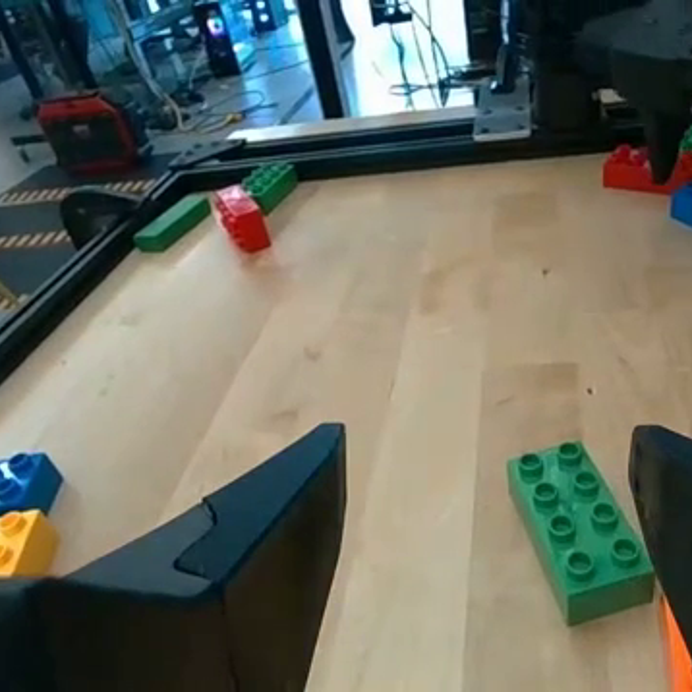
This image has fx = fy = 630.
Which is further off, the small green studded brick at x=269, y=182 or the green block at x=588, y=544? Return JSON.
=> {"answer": "small green studded brick"}
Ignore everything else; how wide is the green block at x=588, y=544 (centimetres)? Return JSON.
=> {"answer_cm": 3.3}
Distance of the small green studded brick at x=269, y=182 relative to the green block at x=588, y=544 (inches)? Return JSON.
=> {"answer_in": 17.1}
